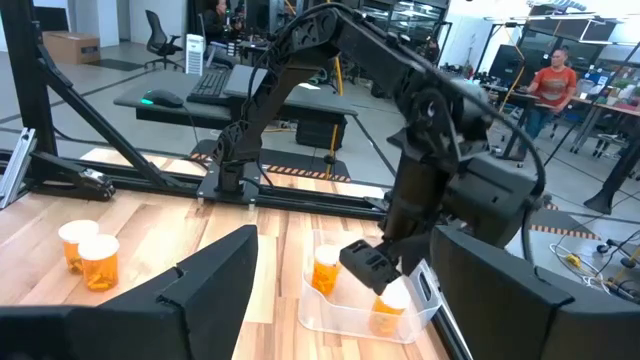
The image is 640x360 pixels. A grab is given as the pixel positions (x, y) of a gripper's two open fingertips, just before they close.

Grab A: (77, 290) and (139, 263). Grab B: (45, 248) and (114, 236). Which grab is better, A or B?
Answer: B

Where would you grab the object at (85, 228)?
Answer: [[53, 256], [127, 253]]

